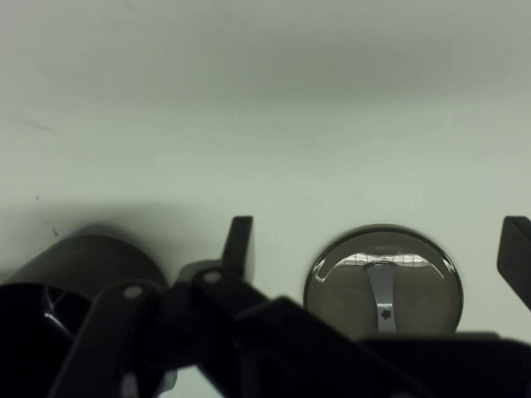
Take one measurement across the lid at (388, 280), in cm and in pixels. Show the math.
True size: about 11.1 cm
Edges: (304, 284), (460, 277)
Apparent size = sqrt((460 - 304)^2 + (284 - 277)^2) = 156 px
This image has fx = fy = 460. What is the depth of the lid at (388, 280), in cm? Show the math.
Depth = focal length * true size / apparent size = 460 * 11.1 / 156 = 32.7 cm
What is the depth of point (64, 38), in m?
0.306
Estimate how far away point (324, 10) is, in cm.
29.1
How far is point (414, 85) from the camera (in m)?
0.298
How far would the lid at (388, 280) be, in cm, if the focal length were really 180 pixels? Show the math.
Depth = focal length * true size / apparent size = 180 * 11.1 / 156 = 12.8 cm
